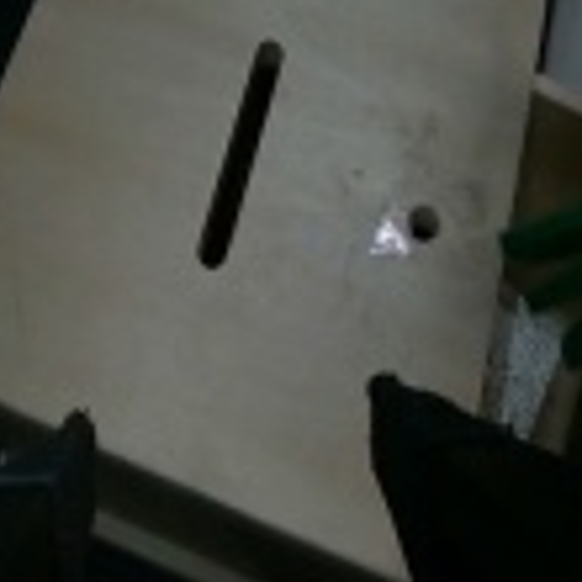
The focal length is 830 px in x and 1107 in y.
### Estimate the distance from the camera to the spot at pixel (150, 214).
1) 20.0 centimeters 2) 38.7 centimeters
1) 20.0 centimeters

### Please estimate how far the spot at pixel (87, 171) lies from the spot at pixel (29, 161).
1) 1.5 centimeters 2) 2.7 centimeters 3) 8.6 centimeters 4) 4.8 centimeters
1) 1.5 centimeters

### What's the camera depth reading for the spot at pixel (50, 129)?
1) 32.2 centimeters 2) 50.2 centimeters 3) 13.2 centimeters 4) 20.6 centimeters
4) 20.6 centimeters

